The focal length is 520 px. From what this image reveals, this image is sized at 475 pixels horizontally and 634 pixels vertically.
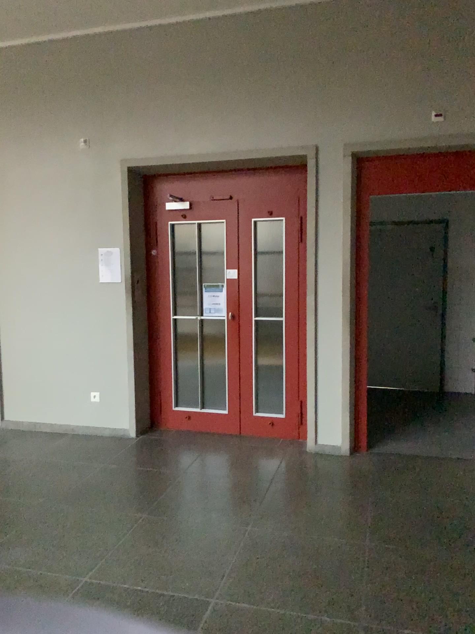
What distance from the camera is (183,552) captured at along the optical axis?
2816 mm

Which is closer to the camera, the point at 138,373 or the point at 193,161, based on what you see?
the point at 193,161

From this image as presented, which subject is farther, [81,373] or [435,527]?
[81,373]

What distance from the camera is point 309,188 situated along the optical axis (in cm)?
417

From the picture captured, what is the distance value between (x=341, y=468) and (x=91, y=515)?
6.01ft

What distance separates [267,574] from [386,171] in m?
3.01

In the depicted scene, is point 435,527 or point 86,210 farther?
point 86,210

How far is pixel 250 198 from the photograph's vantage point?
4562 mm

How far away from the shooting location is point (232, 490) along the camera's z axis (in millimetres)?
3570

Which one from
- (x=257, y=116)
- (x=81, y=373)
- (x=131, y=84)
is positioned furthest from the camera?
(x=81, y=373)

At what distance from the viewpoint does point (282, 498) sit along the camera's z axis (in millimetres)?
3447

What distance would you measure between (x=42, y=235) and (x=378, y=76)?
10.5 ft

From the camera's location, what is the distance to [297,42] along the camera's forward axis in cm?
411

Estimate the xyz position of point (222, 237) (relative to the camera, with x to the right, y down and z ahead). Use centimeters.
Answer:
(-12, -64, 468)

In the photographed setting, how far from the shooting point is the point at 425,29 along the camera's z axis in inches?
151

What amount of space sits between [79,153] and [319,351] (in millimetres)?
2752

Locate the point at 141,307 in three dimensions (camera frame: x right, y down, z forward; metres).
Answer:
(-0.86, -0.03, 4.75)

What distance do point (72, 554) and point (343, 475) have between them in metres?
1.94

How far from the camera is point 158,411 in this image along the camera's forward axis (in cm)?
487

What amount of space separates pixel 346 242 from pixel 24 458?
309cm

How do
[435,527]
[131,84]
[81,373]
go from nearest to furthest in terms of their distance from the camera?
[435,527] → [131,84] → [81,373]

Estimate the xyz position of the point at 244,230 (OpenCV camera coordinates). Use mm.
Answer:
(74, -698, 4598)

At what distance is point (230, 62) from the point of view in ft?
14.0
